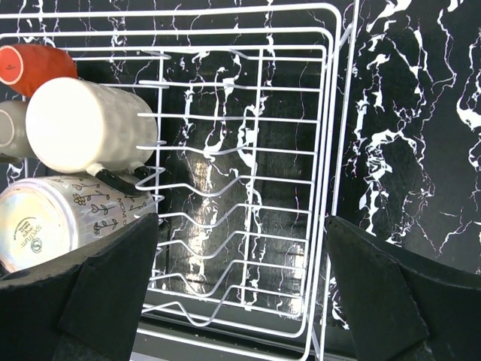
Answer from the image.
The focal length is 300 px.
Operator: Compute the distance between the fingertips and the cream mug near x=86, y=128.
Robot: 6.9 inches
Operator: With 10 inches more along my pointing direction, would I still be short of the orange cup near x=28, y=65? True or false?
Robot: false
